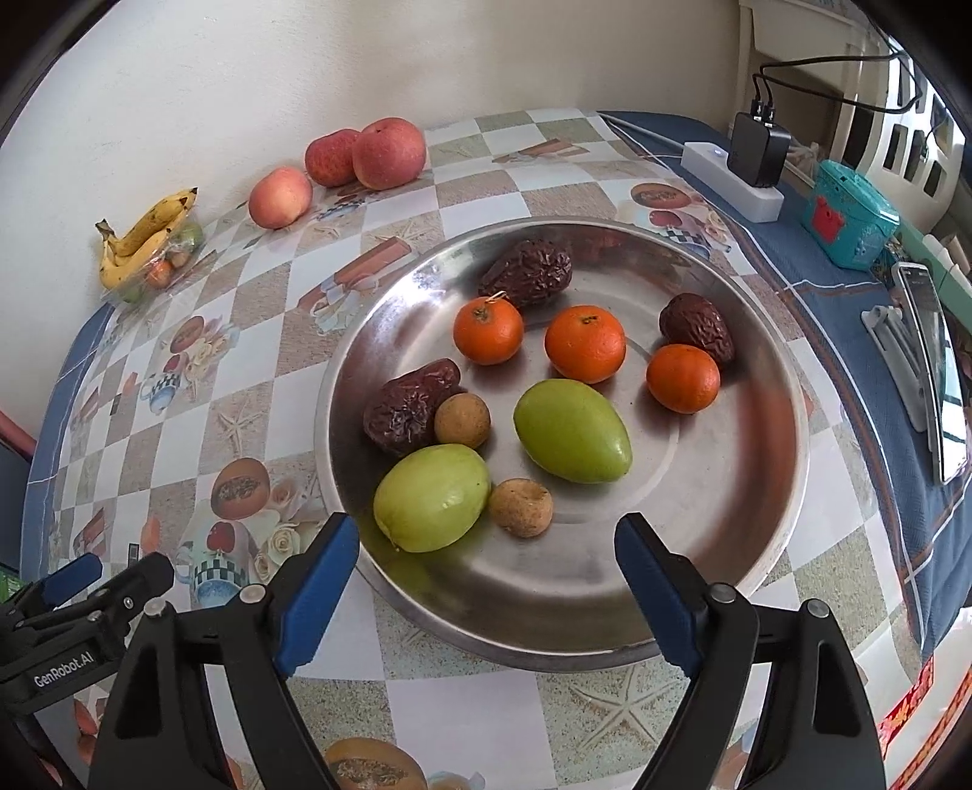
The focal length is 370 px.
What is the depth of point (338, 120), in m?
0.352
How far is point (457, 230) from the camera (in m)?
0.253
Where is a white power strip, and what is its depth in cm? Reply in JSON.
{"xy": [703, 160], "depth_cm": 25.7}
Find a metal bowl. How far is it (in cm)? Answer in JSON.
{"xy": [717, 478], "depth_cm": 15.2}
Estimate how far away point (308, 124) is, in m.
0.343
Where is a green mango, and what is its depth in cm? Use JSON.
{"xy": [571, 431], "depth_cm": 14.2}
